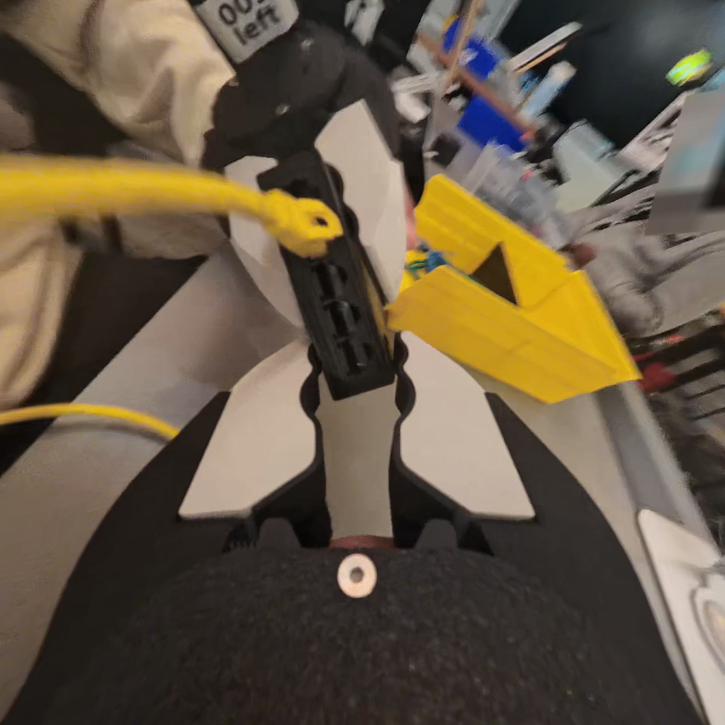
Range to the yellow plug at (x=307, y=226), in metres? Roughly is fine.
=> Approximately 0.09 metres
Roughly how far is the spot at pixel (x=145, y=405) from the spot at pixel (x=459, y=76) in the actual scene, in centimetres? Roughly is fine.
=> Approximately 191 centimetres
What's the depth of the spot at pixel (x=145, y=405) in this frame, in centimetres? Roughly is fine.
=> Approximately 20 centimetres
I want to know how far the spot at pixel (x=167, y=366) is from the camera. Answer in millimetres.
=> Approximately 221 millimetres
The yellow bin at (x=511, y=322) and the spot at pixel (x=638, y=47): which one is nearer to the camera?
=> The yellow bin at (x=511, y=322)
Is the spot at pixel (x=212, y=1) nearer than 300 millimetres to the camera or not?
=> Yes
